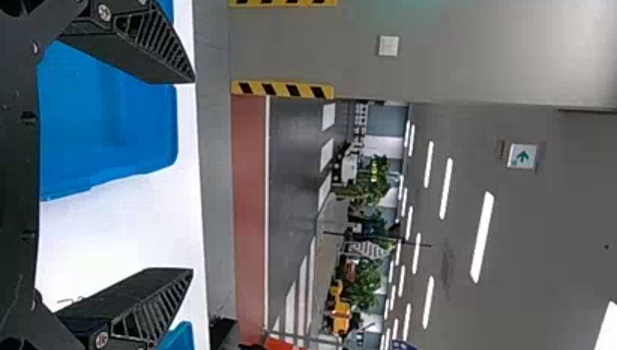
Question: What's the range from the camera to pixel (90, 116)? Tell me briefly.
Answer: Somewhere near 44 cm.

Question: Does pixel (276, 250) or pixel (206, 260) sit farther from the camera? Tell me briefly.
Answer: The farther one is pixel (276, 250).

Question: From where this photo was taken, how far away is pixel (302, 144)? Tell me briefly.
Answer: 535 cm from the camera.

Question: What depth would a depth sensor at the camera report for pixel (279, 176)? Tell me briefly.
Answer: Roughly 419 cm from the viewpoint.

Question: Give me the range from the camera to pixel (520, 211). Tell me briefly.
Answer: Maybe 337 cm.

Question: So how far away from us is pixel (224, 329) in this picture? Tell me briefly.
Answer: The depth is 205 cm.

